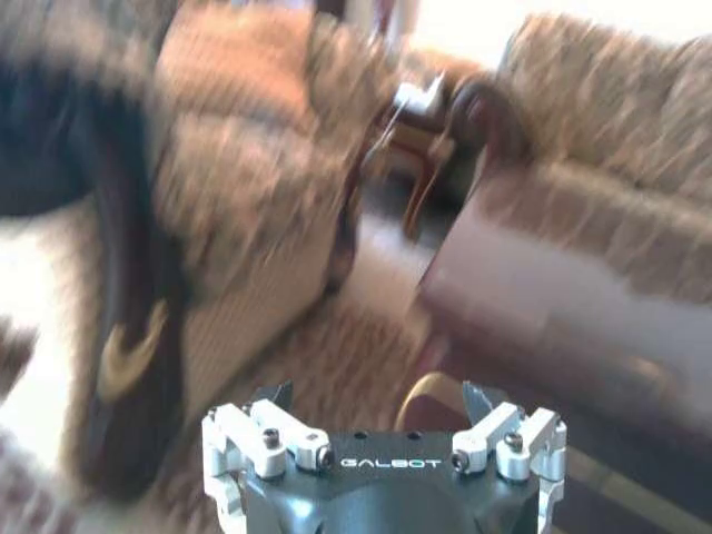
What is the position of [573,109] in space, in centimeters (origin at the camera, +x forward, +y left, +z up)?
(180.9, -106.9, 60.6)

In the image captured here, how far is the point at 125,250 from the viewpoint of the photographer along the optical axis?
1.736 ft

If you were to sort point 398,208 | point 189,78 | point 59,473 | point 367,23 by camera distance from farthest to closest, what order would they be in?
point 367,23 > point 398,208 > point 189,78 > point 59,473

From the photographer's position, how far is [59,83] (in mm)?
367

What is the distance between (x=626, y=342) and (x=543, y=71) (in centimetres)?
180.3

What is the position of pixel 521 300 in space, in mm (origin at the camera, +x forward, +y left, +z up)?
(392, -174, -25)

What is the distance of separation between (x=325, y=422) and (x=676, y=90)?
1.966 metres

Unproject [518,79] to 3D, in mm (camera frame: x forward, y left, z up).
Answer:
(1878, -823, 747)

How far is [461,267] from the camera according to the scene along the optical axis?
0.429 meters

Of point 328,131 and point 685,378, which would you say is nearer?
point 685,378

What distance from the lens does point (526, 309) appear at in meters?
0.380

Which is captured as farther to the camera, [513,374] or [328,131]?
[328,131]

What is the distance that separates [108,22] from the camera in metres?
0.427

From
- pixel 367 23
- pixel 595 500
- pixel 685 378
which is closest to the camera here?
pixel 685 378

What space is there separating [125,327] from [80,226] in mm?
131

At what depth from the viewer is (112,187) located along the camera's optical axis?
19.21 inches

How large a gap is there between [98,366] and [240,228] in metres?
0.282

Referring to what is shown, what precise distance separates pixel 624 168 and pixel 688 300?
59.94 inches

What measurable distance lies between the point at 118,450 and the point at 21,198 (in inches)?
14.28

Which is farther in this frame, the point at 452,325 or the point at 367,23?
the point at 367,23

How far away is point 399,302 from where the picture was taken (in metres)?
1.424

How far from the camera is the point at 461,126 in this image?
1522mm

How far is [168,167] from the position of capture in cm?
54.4
